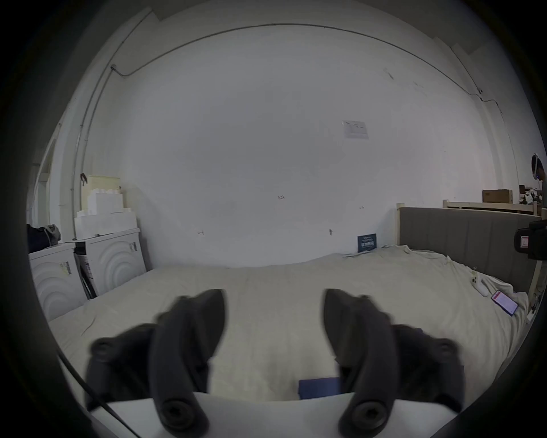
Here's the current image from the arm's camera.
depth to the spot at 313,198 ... 44.3 inches.
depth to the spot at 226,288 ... 30.0 inches.
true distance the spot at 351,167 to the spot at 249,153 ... 30.4 inches.
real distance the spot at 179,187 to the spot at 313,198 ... 41.3 inches.
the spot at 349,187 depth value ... 43.9 inches.
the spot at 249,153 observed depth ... 43.7 inches.
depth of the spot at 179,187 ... 45.0 inches.
